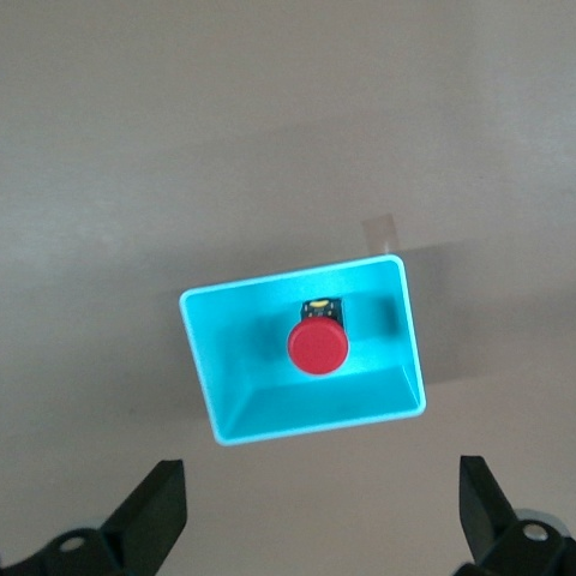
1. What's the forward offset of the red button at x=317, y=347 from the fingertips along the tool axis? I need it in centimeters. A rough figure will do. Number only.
13
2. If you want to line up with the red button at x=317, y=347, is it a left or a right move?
left
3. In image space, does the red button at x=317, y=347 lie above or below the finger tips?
above
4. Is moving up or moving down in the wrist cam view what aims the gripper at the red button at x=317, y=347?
up
